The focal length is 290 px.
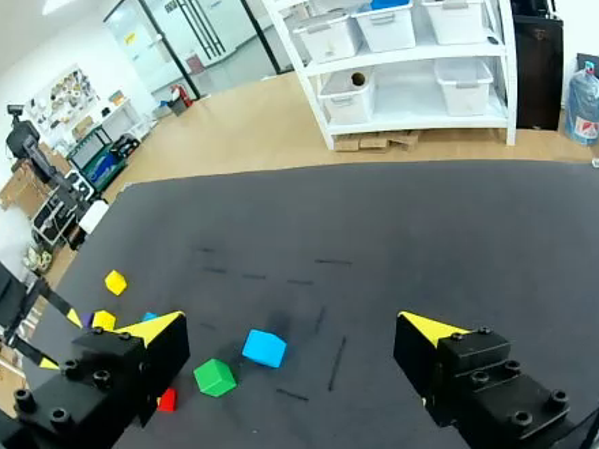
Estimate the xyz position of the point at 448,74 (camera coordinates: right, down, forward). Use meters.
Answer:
(0.794, -0.795, 1.228)

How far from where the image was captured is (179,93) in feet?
12.788

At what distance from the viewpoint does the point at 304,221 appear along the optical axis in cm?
40.4

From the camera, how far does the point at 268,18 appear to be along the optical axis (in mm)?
2763

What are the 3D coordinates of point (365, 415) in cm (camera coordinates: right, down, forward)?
(5.9, 17.2, 21.2)

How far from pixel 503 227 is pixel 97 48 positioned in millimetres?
5635

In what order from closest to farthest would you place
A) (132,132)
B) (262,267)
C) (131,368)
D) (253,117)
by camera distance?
1. (131,368)
2. (262,267)
3. (253,117)
4. (132,132)

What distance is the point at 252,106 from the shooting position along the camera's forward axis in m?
2.877

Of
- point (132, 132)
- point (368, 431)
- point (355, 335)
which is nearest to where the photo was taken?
point (368, 431)

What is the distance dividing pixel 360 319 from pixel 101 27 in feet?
18.845

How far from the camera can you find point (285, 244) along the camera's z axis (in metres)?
0.389

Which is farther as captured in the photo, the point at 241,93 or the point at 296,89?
the point at 241,93

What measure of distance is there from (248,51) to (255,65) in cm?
24.0

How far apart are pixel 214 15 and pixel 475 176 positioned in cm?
394.5

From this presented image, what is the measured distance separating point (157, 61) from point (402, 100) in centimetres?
412.9

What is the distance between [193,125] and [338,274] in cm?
348.0

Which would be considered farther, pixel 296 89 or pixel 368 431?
pixel 296 89

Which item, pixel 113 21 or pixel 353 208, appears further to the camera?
pixel 113 21

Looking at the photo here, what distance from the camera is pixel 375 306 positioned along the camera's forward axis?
0.926 feet

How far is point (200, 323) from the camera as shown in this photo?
1.156 ft

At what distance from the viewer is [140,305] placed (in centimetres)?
42.0

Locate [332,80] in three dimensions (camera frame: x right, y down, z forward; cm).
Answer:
(20.0, -86.3, 157.1)

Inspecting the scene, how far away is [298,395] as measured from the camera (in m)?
0.248
